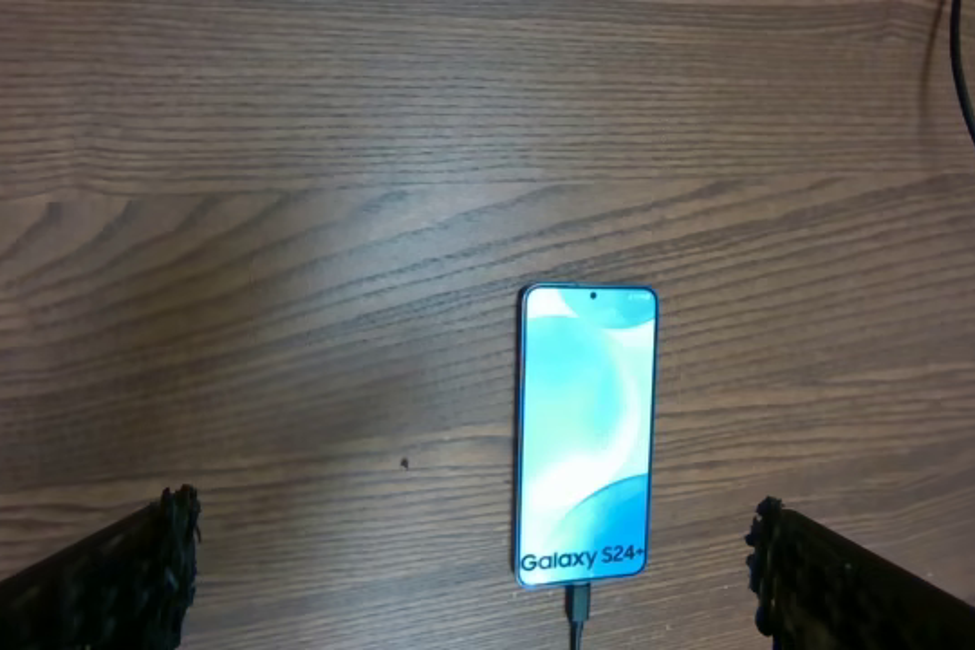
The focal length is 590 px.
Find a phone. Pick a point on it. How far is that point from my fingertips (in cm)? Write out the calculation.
Where the fingertips would meet: pixel (474, 534), depth ≈ 9.5 cm
Phone: pixel (589, 325), depth ≈ 30.2 cm
Forward = object depth − fingertip depth = 30.2 − 9.5 = 20.7 cm
Right of the fingertips ≈ 5.7 cm
Down from the fingertips ≈ -3.4 cm
Straight-line distance = √(forward² + right² + down²) = √(20.7² + 5.7² + (-3.4)²) = 21.7 cm
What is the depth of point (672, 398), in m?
0.33
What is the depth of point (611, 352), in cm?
30.6
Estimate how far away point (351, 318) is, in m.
0.28
